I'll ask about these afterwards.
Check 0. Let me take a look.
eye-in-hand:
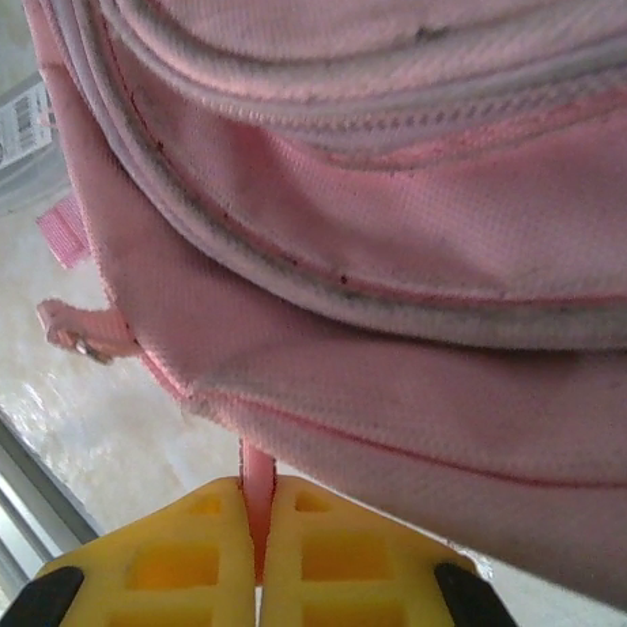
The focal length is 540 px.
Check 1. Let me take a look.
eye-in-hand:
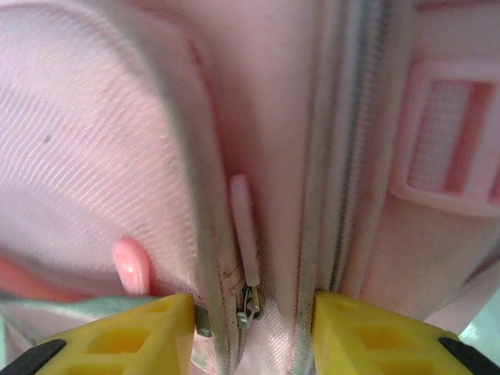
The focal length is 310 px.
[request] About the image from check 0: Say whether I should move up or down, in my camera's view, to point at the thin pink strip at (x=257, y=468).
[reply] up
